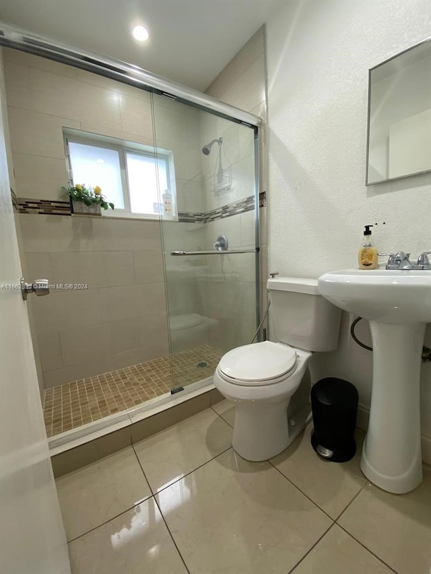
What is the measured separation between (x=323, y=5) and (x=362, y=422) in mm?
2164

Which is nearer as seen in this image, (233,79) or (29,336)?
(29,336)

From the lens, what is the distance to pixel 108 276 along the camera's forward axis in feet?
6.27

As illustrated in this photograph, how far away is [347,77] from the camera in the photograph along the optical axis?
1.13 metres

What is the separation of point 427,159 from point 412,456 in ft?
3.81

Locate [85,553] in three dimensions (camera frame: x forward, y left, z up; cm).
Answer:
(79, 44, -89)

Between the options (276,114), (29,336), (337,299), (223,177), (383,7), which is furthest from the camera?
(223,177)

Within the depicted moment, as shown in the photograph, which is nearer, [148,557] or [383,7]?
[148,557]

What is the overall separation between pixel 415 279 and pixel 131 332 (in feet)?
6.30

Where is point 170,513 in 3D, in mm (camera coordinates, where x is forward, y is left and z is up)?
(895, 169, -859)

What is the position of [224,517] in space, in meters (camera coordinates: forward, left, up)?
(0.87, -0.03, -0.85)

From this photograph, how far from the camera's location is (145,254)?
2.06m

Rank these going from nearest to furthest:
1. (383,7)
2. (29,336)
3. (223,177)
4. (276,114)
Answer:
1. (29,336)
2. (383,7)
3. (276,114)
4. (223,177)

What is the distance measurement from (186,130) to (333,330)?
1598mm

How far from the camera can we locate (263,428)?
42.7 inches

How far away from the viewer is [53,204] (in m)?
1.67

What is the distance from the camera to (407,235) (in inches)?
39.4

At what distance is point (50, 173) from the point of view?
1.65 meters

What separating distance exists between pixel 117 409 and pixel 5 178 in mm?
1307

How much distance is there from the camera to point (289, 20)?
136 centimetres

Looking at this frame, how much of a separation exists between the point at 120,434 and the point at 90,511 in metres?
0.30

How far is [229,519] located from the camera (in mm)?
866

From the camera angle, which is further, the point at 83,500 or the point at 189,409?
the point at 189,409
